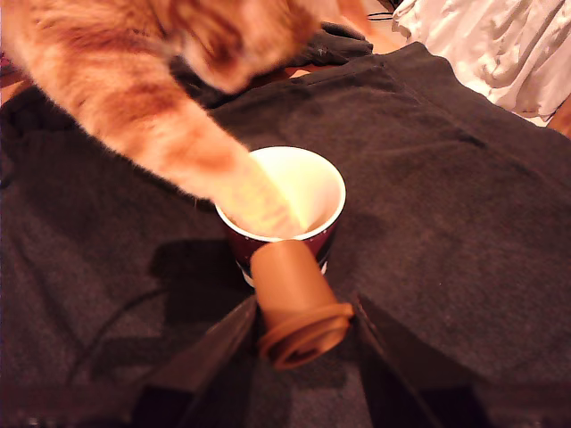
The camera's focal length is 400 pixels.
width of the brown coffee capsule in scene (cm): 2.3
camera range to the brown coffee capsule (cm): 10.8
